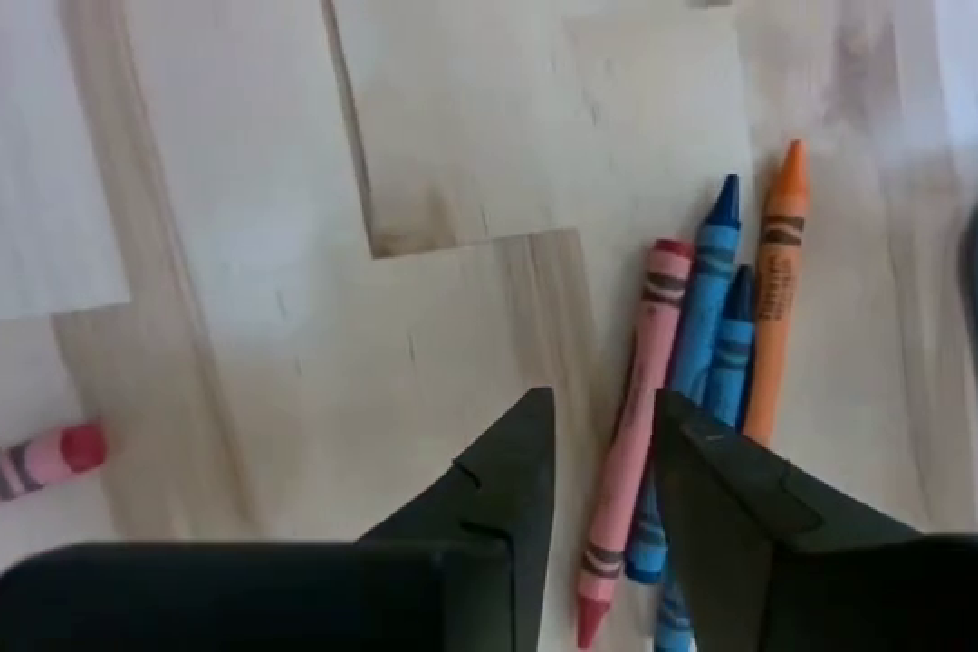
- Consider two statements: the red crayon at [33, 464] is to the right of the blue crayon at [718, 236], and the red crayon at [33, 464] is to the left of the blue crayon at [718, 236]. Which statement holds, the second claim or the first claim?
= the second claim
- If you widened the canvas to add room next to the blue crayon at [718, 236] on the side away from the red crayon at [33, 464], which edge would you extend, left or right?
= right
